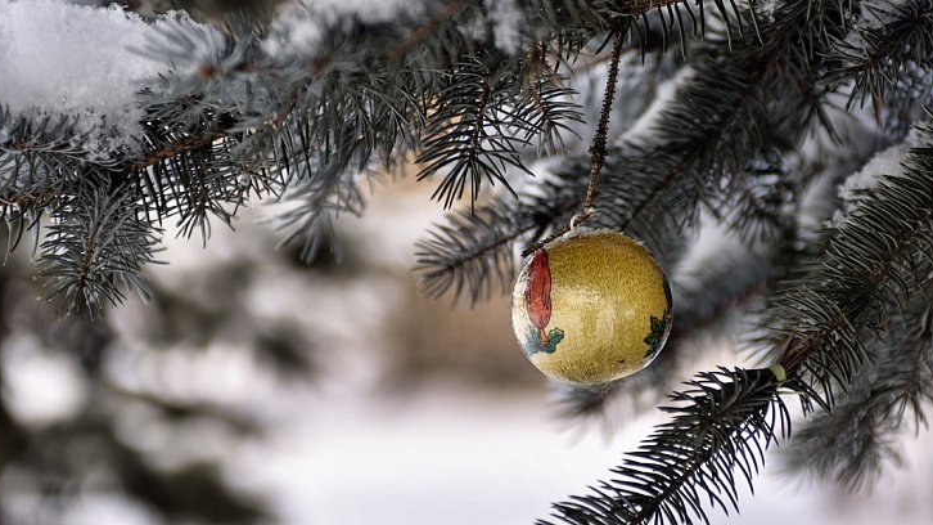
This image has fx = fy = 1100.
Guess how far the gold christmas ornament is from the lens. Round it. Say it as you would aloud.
forty-three centimetres
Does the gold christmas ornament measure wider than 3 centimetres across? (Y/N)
Y
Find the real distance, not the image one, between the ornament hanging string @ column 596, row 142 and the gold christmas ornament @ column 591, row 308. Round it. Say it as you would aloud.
six centimetres
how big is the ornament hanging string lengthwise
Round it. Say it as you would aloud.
ten centimetres
